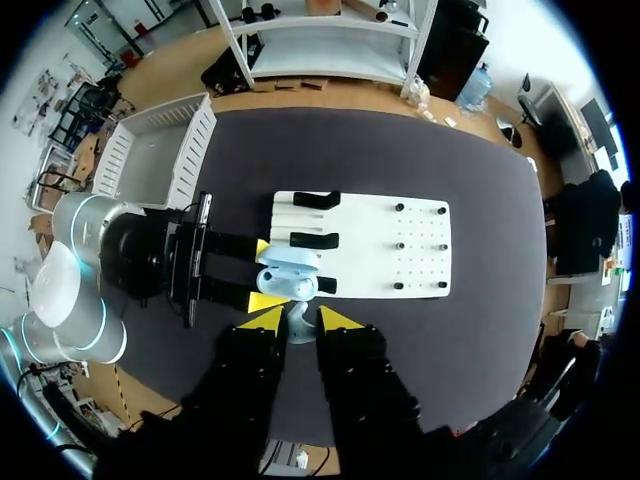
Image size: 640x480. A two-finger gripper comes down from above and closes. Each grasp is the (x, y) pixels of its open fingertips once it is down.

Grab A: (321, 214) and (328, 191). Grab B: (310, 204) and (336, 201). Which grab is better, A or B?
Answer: A

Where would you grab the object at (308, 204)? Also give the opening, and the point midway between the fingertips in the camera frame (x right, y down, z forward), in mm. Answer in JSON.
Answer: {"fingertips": [[316, 216], [317, 190]], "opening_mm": 41, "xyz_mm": [14, -45, 314]}

